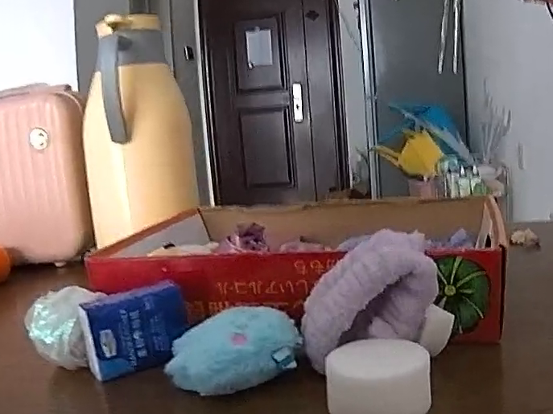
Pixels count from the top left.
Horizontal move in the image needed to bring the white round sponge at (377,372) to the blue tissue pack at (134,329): left.
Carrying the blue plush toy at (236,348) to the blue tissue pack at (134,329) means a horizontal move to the left in the frame.
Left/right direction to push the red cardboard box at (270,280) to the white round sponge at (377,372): right.
